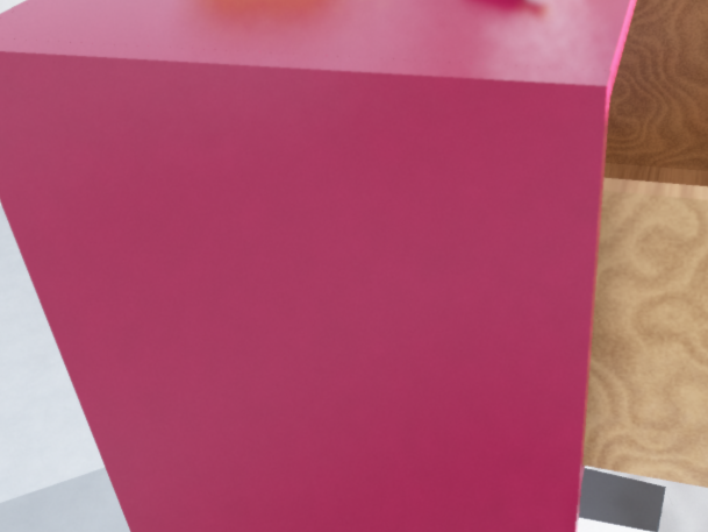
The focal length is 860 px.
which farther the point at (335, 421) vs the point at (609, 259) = point at (335, 421)
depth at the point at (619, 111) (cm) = 50
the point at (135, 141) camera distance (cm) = 29
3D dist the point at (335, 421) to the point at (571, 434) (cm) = 9
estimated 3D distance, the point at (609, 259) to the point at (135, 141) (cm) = 16
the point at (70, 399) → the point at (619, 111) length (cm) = 229
